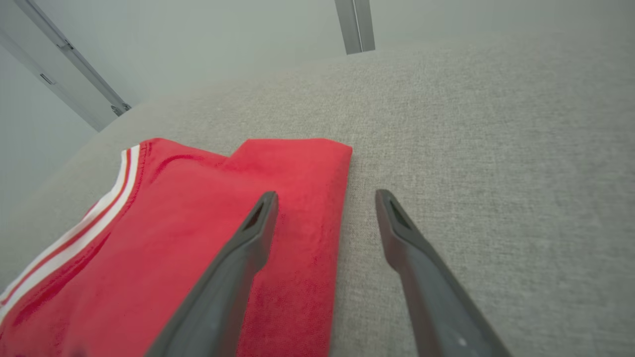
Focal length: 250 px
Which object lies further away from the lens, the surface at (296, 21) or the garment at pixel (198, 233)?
The surface at (296, 21) is more distant.
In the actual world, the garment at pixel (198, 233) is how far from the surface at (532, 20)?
~66.3 centimeters
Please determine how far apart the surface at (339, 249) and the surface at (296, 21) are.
Roughly 61.9 centimeters in a straight line.
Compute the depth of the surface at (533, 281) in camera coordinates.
I'd say 9.6 centimeters.
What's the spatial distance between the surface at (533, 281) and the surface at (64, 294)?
Straight line: 24.7 centimeters.
